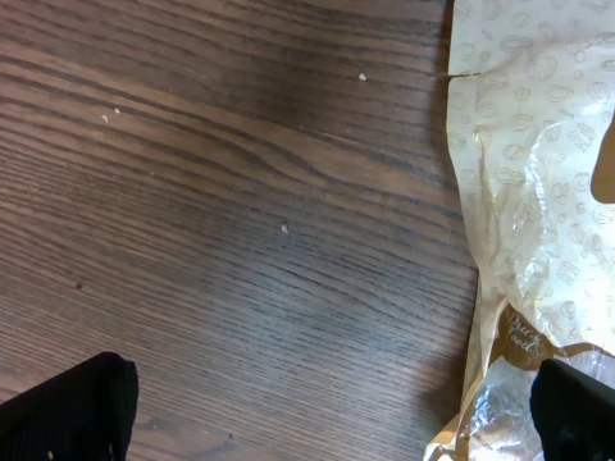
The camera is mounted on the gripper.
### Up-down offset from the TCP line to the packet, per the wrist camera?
Go 4.9 centimetres up.

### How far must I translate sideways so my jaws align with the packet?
From here, 7.3 centimetres right.

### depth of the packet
It's about 11.3 centimetres away.

